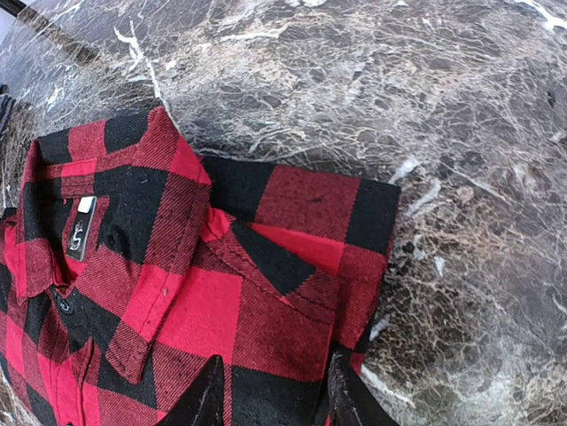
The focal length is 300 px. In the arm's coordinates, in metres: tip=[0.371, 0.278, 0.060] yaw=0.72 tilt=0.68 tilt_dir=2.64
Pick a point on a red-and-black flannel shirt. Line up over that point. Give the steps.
Red-and-black flannel shirt: at (251, 264)
Spot straight below the gripper: (285, 358)
Offset right in the picture ~ -0.014 m
Offset up in the picture ~ 0.037 m
Picture right, in the arm's axes = (cos(yaw), sin(yaw)) = (cos(0.72), sin(0.72)) = (0.752, 0.659)
Picture up, in the arm's axes = (-sin(yaw), cos(yaw)) = (-0.659, 0.752)
Move = offset right * picture right + offset up * picture up = -0.014 * (0.752, 0.659) + 0.037 * (-0.659, 0.752) = (-0.035, 0.019) m
Target = tip + move = (0.371, 0.278) + (-0.035, 0.019) = (0.336, 0.297) m
Length of the move = sqrt((-0.035)**2 + 0.019**2) = 0.040 m
Lined up before the move (within 0.02 m)? 0.040 >= 0.02, so no
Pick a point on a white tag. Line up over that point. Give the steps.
White tag: at (85, 204)
Spot straight below the gripper: (285, 358)
Offset right in the picture ~ -0.119 m
Offset up in the picture ~ 0.067 m
Picture right, in the arm's axes = (cos(yaw), sin(yaw)) = (cos(0.72), sin(0.72)) = (0.752, 0.659)
Picture up, in the arm's axes = (-sin(yaw), cos(yaw)) = (-0.659, 0.752)
Move = offset right * picture right + offset up * picture up = -0.119 * (0.752, 0.659) + 0.067 * (-0.659, 0.752) = (-0.134, -0.028) m
Target = tip + move = (0.371, 0.278) + (-0.134, -0.028) = (0.237, 0.250) m
Length of the move = sqrt((-0.134)**2 + (-0.028)**2) = 0.137 m
Lined up before the move (within 0.02 m)? 0.137 >= 0.02, so no
